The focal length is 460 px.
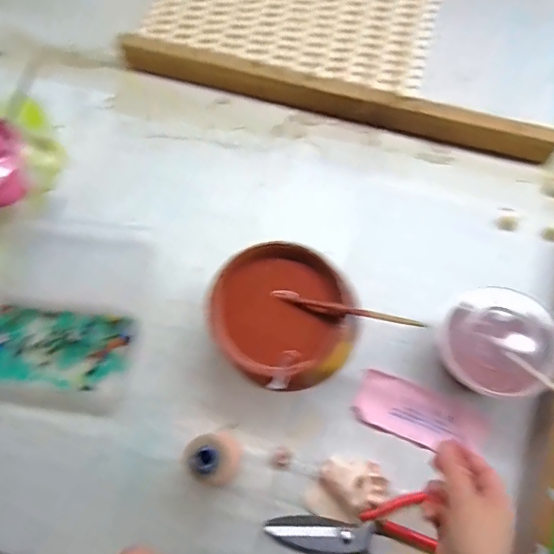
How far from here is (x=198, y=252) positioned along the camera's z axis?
59.5 cm

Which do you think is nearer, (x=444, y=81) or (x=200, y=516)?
(x=200, y=516)

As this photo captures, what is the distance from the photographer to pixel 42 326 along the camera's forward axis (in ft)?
1.79

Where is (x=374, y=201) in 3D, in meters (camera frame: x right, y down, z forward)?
(0.124, -0.096, 0.595)

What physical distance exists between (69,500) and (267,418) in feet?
0.75

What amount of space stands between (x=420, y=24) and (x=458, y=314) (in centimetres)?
44.6

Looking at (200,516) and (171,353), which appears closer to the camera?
(200,516)

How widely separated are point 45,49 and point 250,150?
13.08 inches

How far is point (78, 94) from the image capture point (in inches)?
26.12

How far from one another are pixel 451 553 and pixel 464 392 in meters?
0.20

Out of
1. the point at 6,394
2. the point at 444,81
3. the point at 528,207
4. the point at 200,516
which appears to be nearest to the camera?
the point at 200,516

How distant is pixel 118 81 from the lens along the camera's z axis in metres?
0.67

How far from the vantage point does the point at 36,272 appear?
1.836ft

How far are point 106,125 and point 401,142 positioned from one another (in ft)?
1.30

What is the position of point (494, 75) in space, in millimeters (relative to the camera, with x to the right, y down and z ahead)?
(311, -288, 683)

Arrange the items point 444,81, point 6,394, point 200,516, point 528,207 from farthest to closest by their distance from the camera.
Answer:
1. point 444,81
2. point 528,207
3. point 6,394
4. point 200,516

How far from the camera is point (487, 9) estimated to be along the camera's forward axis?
70.9 centimetres

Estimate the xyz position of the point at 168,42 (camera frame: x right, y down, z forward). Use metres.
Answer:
(-0.151, -0.324, 0.653)

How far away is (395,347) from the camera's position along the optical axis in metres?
0.53

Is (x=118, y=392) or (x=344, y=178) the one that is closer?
(x=118, y=392)

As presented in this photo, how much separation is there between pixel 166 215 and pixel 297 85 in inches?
9.58

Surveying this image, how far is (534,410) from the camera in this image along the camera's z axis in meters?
0.51

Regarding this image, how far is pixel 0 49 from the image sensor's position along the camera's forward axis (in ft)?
2.27
